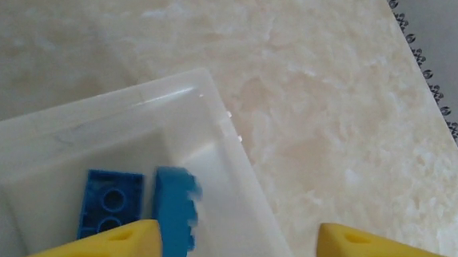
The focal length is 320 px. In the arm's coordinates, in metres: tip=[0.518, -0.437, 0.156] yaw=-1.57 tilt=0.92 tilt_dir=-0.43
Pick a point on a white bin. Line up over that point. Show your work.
White bin: at (236, 224)
Where the gripper would land: (142, 237)
Offset right in the picture ~ 0.036 m
Offset up in the picture ~ 0.007 m
Picture right, in the arm's axes = (cos(yaw), sin(yaw)) = (cos(-1.57), sin(-1.57)) = (0.001, -1.000)
Picture up, in the arm's axes = (-sin(yaw), cos(yaw)) = (1.000, 0.001)
Move = offset right * picture right + offset up * picture up = 0.036 * (0.001, -1.000) + 0.007 * (1.000, 0.001) = (0.007, -0.036) m
New position = tip + move = (0.518, -0.437) + (0.007, -0.036) = (0.525, -0.473) m
Length of the move = sqrt(0.007**2 + (-0.036)**2) = 0.037 m
Lined up already (within 0.02 m)? 0.037 >= 0.02, so no
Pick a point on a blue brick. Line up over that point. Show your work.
Blue brick: at (112, 196)
Where the gripper would land: (142, 237)
Offset right in the picture ~ -0.024 m
Offset up in the picture ~ 0.022 m
Picture right, in the arm's axes = (cos(yaw), sin(yaw)) = (cos(-1.57), sin(-1.57)) = (0.001, -1.000)
Picture up, in the arm's axes = (-sin(yaw), cos(yaw)) = (1.000, 0.001)
Move = offset right * picture right + offset up * picture up = -0.024 * (0.001, -1.000) + 0.022 * (1.000, 0.001) = (0.022, 0.024) m
New position = tip + move = (0.518, -0.437) + (0.022, 0.024) = (0.540, -0.413) m
Length of the move = sqrt(0.022**2 + 0.024**2) = 0.033 m
Lined up already (within 0.02 m)? 0.033 >= 0.02, so no
